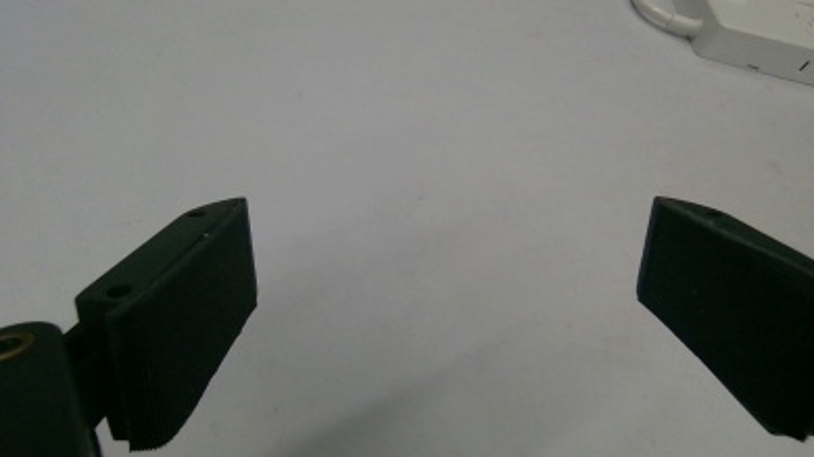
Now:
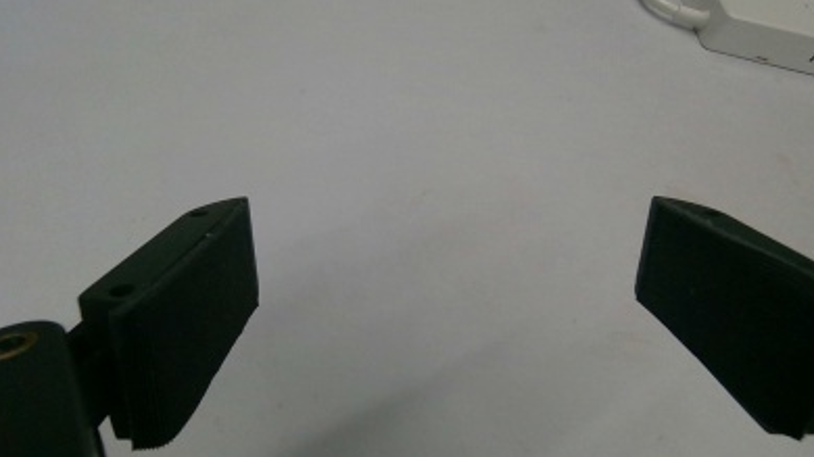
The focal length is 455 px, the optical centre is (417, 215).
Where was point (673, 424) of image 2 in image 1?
[666, 427]
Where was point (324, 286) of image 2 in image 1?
[321, 289]
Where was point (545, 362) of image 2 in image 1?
[541, 365]
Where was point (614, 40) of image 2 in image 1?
[609, 47]
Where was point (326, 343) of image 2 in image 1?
[323, 345]
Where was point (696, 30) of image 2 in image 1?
[689, 38]
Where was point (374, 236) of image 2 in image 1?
[371, 239]
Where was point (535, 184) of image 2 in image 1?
[531, 189]
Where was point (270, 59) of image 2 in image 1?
[268, 62]
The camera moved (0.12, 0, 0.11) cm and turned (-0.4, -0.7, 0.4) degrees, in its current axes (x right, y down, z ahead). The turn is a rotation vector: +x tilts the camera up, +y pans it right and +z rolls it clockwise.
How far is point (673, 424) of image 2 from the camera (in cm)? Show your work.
Match in image 1: (666, 427)
Lens distortion: small
Without the rotation = (666, 427) rotated by (0.4, 0.7, -0.4) degrees = (674, 423)
Disparity in x = 674 - 673 = 1 px, too small to triangulate
Depth ≈ 15.4 cm
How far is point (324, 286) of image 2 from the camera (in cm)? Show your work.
Match in image 1: (321, 289)
Lens distortion: small
Without the rotation = (321, 289) rotated by (0.4, 0.7, -0.4) degrees = (327, 286)
Disparity in x = 327 - 324 = 3 px, too small to triangulate
Depth ≈ 15.9 cm
